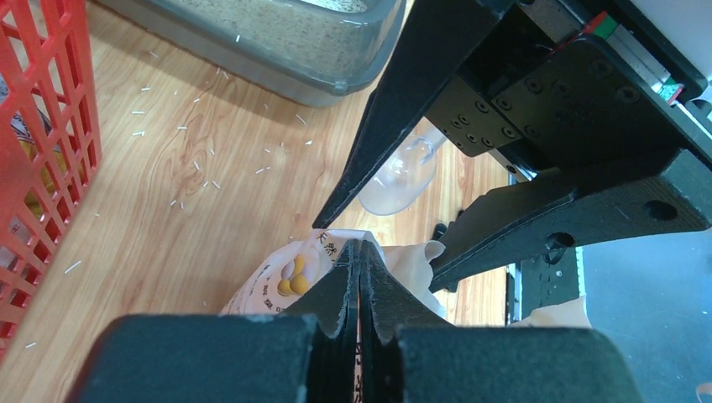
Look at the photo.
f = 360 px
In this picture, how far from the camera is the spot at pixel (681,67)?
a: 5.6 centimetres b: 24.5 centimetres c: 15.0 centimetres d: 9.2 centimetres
d

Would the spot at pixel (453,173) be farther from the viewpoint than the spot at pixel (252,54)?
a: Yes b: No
a

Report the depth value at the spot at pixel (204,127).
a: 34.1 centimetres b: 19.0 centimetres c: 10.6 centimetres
a

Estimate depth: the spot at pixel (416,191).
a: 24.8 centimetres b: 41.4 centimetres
b

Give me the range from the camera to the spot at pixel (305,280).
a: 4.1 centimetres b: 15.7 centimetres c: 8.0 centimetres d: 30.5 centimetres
b

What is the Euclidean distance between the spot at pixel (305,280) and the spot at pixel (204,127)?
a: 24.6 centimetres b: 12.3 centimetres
a

